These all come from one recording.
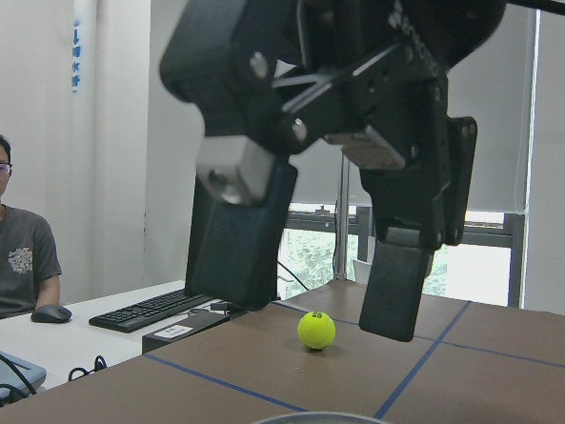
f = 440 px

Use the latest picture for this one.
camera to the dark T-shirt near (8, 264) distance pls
5.2 feet

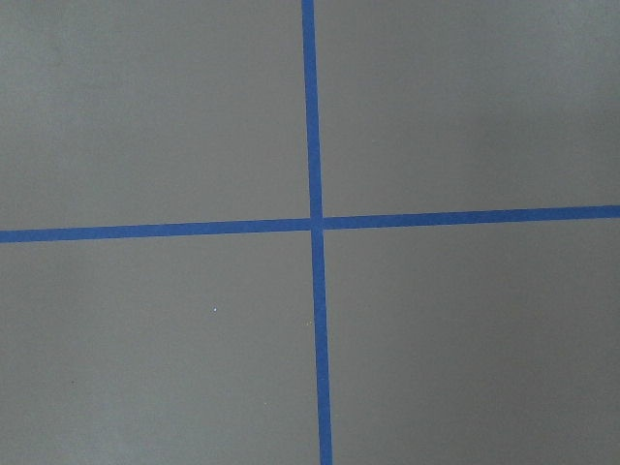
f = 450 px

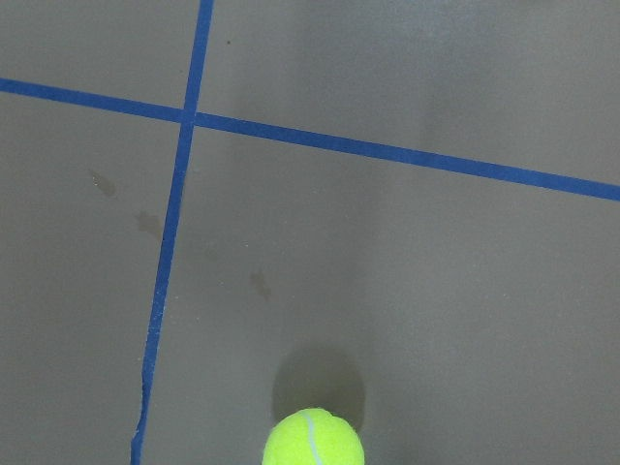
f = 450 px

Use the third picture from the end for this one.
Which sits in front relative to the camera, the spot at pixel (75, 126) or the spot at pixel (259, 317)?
The spot at pixel (259, 317)

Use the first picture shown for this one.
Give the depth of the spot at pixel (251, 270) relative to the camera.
0.4 feet

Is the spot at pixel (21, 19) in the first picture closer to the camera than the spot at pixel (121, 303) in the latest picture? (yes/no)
No

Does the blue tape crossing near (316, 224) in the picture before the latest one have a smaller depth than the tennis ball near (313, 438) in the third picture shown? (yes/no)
No

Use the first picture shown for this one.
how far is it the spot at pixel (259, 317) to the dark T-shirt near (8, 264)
3.6 feet

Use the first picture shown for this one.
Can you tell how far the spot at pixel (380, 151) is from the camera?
0.5 feet

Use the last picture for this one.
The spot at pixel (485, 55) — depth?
1.0 feet

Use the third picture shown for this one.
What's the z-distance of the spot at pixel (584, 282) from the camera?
1.0 feet

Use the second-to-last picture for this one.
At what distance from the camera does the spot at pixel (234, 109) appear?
1.2 feet

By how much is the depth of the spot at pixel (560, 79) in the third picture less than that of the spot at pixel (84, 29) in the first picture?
6.6 feet

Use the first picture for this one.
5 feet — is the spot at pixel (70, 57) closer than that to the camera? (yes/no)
No

